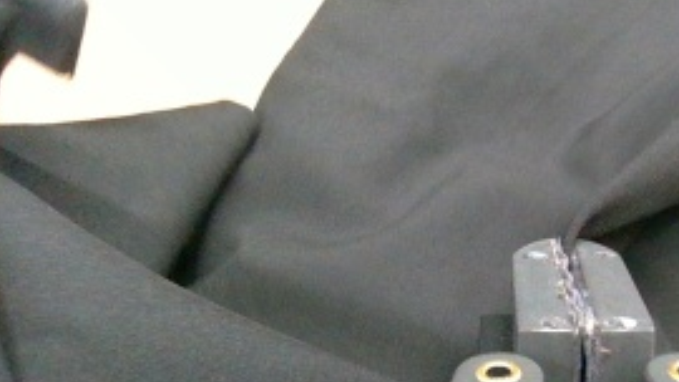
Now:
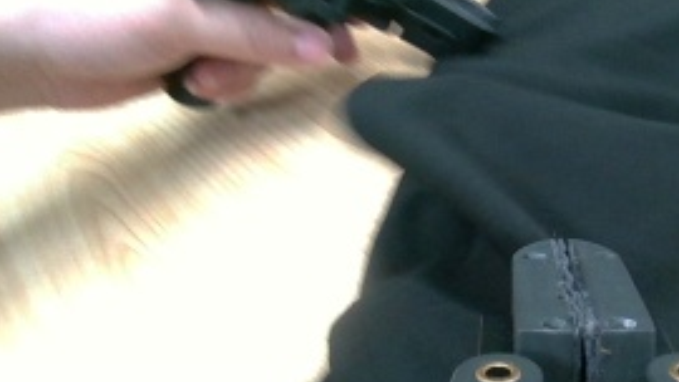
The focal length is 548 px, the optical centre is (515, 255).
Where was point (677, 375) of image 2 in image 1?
on the gripper
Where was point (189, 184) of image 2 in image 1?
out of view
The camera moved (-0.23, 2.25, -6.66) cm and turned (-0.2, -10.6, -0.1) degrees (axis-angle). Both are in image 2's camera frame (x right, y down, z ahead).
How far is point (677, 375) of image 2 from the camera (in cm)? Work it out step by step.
Same point in image 1: it moves with the camera, so can't triangulate
Depth by eye ≈ 7.6 cm
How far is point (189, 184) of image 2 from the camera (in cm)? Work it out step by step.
Same point in image 1: out of view, so can't triangulate
Depth by eye ≈ 28.2 cm
